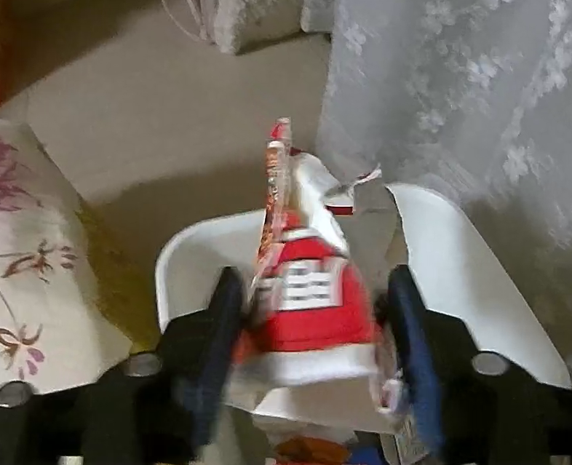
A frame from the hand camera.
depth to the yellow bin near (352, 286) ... not found
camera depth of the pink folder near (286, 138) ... not found
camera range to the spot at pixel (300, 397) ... 4.4 inches
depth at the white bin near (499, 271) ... 11.1 inches
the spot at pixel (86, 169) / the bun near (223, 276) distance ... not in view
